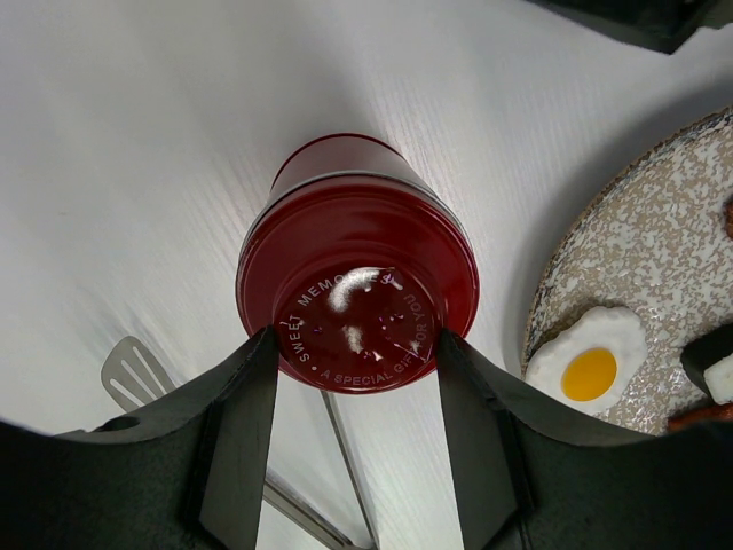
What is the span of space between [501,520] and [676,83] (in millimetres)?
256

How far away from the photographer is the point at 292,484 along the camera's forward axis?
1.102 ft

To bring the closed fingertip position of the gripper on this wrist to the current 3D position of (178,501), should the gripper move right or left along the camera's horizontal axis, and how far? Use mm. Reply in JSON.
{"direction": "left", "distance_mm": 26}

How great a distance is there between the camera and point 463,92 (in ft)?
0.748

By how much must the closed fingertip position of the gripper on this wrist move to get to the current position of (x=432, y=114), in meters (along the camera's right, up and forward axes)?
(0.035, 0.105, 0.082)

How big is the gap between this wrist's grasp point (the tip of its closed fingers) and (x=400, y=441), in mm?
205

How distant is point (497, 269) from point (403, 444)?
0.486 ft

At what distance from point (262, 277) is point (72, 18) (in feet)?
0.544

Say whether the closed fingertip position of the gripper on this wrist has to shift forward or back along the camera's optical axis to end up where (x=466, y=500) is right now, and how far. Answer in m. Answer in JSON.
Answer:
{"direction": "back", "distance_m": 0.043}

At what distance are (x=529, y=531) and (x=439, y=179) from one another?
19.9 cm

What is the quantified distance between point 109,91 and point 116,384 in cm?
17.8

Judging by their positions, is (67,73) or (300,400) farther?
(300,400)

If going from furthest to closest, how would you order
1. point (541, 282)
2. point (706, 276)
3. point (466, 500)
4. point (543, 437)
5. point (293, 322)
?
point (706, 276) > point (541, 282) > point (293, 322) > point (466, 500) > point (543, 437)

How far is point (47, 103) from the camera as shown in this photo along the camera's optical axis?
21.4 centimetres

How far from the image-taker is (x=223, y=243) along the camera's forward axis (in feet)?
0.826

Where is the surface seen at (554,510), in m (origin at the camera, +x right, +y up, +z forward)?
(0.026, -0.032, 0.061)

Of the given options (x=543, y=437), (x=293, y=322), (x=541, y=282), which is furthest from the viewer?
(x=541, y=282)

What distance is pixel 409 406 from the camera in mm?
312

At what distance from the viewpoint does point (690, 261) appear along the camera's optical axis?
0.898ft

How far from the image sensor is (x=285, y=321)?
0.448 feet

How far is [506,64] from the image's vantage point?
0.735 feet

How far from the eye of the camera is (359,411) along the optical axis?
31.1cm

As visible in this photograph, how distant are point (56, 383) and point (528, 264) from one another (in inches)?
12.06

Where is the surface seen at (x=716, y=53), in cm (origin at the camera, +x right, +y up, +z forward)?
(18.1, 11.7, 23.0)

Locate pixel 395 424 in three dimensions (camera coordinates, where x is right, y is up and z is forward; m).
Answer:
(0.020, -0.104, 0.319)

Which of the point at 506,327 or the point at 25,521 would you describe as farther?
the point at 506,327
